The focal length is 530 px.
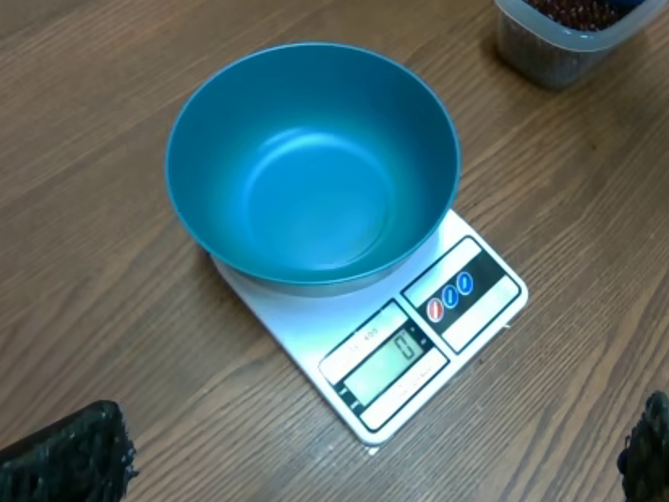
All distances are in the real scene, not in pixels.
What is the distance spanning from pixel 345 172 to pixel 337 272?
0.078 meters

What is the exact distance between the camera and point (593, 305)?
36.3 cm

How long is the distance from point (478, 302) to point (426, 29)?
28.1cm

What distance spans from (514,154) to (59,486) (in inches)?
15.98

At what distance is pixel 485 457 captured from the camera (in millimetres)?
322

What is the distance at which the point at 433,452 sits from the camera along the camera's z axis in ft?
1.065

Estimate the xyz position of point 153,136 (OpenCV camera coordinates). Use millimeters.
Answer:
(-145, -93, 441)

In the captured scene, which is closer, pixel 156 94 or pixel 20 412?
pixel 20 412

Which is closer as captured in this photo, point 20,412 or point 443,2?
point 20,412

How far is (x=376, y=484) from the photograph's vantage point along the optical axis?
318mm

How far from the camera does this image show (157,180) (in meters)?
0.421

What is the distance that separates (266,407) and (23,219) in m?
0.233

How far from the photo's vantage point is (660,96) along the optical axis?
1.466ft

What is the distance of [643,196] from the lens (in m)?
0.401

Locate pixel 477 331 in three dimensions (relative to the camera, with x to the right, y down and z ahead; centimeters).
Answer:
(9.5, 5.3, 34.2)

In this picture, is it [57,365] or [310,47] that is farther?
[57,365]

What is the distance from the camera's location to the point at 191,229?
0.281 meters

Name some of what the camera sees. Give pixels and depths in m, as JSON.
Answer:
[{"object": "blue bowl", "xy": [310, 164], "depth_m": 0.374}, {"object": "white scale", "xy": [402, 342], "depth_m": 0.338}]
